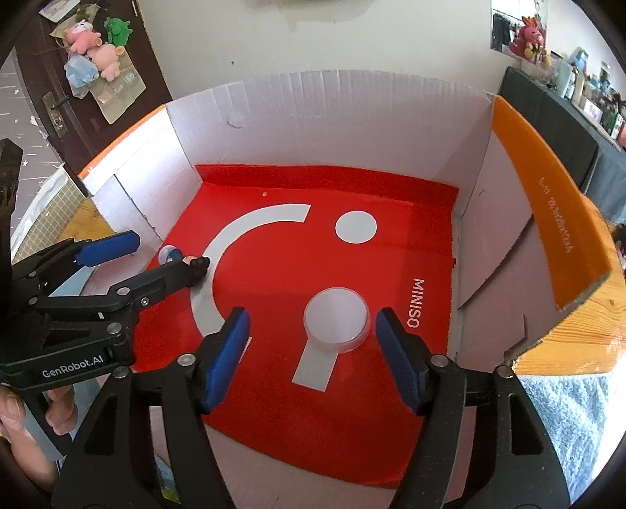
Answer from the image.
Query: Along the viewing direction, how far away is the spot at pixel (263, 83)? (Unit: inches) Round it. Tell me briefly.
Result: Relative to the camera, the spot at pixel (263, 83) sits at a depth of 6 in.
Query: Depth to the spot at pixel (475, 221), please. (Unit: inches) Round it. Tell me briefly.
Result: Seen from the camera, the spot at pixel (475, 221) lies at a depth of 5 in.
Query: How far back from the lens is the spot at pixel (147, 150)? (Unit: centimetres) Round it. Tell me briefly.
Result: Seen from the camera, the spot at pixel (147, 150) lies at a depth of 17 cm.
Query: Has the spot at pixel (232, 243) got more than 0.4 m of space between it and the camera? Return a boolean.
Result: false
